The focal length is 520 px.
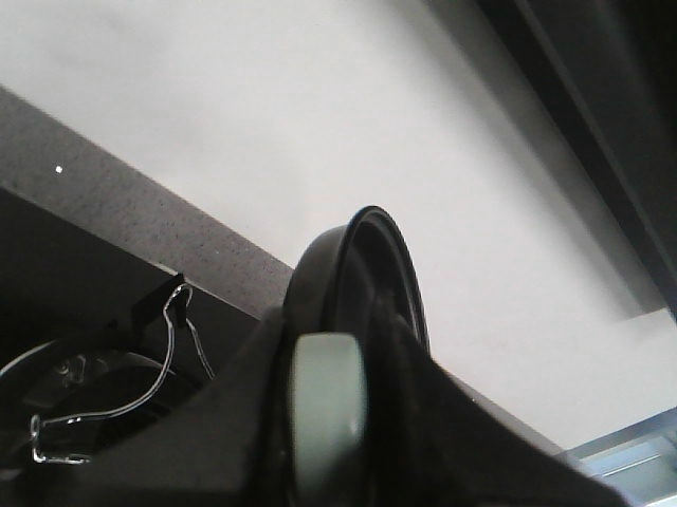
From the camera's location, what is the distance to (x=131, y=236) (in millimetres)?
418

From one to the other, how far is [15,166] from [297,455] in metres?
0.365

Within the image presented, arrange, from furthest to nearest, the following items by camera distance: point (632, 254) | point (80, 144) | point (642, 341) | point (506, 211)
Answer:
point (642, 341)
point (632, 254)
point (506, 211)
point (80, 144)

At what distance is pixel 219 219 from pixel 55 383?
0.259m

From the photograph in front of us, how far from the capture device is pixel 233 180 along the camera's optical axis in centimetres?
49.4

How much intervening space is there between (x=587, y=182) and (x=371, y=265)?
1.312 ft

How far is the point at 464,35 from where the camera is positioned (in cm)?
41.7

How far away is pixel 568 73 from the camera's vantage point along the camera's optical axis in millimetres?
384

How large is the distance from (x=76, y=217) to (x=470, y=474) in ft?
1.271

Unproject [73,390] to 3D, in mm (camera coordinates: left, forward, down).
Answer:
(149, 292, 90)

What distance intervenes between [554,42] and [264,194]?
0.932 ft

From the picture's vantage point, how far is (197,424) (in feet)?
0.231

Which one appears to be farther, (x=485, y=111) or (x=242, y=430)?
(x=485, y=111)

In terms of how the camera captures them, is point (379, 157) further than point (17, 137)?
Yes

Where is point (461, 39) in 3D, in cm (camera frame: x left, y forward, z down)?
(-9.8, 41.9, -15.3)

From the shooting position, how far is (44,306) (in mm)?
323

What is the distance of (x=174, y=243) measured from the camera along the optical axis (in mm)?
455

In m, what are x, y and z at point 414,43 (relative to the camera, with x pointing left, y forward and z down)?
(-0.060, 0.416, -0.149)

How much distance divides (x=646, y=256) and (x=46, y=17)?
1.978ft

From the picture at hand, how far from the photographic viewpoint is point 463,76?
443 mm

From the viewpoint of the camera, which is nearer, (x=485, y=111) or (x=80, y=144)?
(x=80, y=144)

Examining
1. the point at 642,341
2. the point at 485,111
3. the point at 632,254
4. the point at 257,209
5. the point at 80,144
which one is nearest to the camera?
the point at 80,144

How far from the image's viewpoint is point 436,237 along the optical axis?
1.914ft
